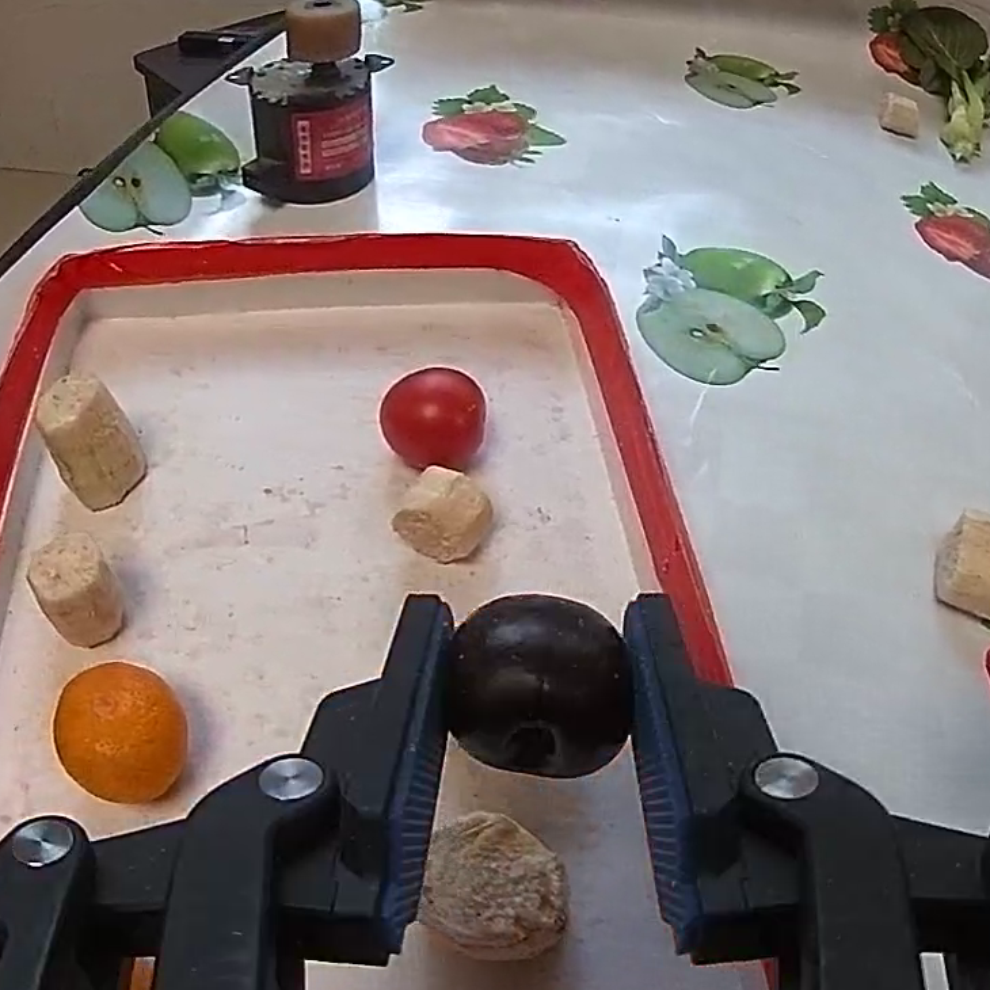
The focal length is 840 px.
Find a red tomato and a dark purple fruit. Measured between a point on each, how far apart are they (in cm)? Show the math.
Red tomato: pixel (429, 411), depth ≈ 25.0 cm
Dark purple fruit: pixel (535, 667), depth ≈ 10.9 cm
Offset in the image plane ≈ 4.6 cm
Depth offset = 25.0 - 10.9 = 14.1 cm
Total distance = sqrt(offset in the image plane^2 + depth offset^2) = sqrt(4.6^2 + 14.1^2) = 14.8 cm
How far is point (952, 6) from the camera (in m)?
0.541
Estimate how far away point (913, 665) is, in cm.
23.1
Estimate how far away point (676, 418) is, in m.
0.297
